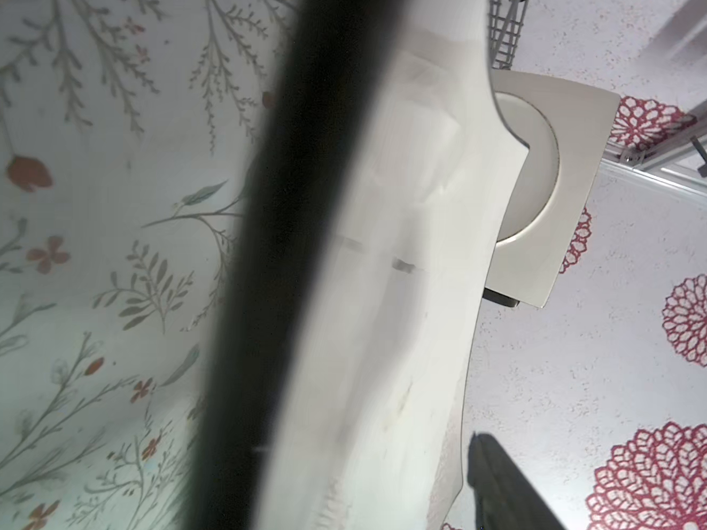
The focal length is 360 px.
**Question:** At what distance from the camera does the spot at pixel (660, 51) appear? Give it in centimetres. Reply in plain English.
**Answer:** The spot at pixel (660, 51) sits 39.7 centimetres from the camera.

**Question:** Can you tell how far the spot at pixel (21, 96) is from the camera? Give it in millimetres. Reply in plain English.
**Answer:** From where the picture was taken, the spot at pixel (21, 96) is about 95 millimetres away.

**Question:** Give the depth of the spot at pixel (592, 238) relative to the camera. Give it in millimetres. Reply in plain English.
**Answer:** The distance from the camera to the spot at pixel (592, 238) is 689 millimetres.

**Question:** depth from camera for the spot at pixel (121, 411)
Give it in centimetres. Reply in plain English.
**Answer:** The estimated depth of the spot at pixel (121, 411) from the camera is 17.6 centimetres.

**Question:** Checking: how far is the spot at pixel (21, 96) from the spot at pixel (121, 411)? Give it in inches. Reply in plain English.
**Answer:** Between the spot at pixel (21, 96) and the spot at pixel (121, 411), the distance is 5.1 inches.

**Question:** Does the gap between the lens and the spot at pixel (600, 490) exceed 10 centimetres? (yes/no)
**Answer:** no

